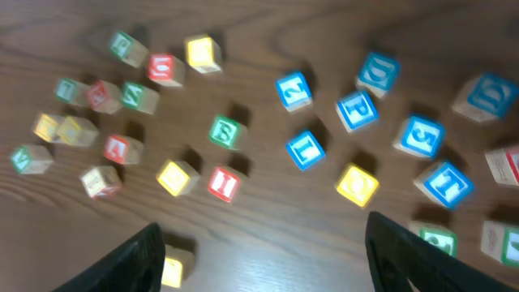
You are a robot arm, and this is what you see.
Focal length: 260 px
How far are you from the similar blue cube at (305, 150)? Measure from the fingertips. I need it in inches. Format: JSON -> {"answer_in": 7.1}
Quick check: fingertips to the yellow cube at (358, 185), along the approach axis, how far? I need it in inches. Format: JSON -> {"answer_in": 5.6}
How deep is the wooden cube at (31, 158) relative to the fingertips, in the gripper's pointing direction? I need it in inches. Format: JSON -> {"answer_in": 9.6}
